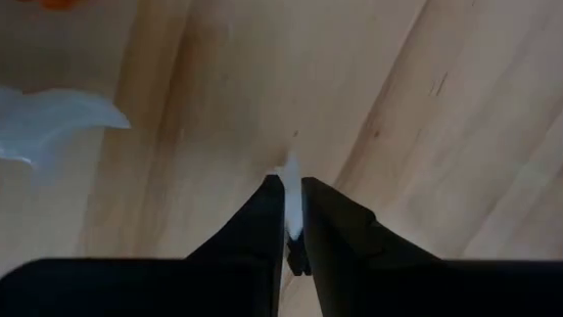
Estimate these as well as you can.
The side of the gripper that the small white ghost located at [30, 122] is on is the left.
